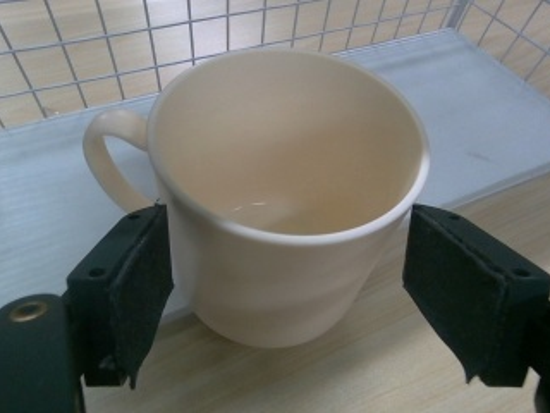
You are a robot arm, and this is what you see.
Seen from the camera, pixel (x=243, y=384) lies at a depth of seventeen centimetres.
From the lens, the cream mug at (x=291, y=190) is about nineteen centimetres away.
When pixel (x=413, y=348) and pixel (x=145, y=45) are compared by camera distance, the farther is pixel (x=145, y=45).
